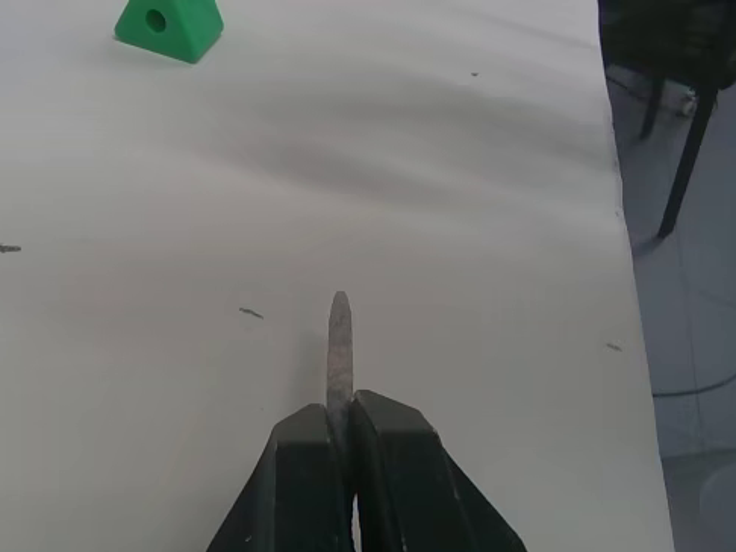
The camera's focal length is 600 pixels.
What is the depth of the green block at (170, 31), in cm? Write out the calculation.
Physical span ~ 3.9 cm
Edge pixels: (115, 31), (221, 31)
Apparent span = 221 - 115 = 106 px
Distance from the camera = focal length * physical span / apparent span = 600 * 3.9 / 106 = 22.1 cm
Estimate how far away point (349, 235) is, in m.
0.171
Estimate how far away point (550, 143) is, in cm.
22.3
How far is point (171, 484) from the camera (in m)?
0.117
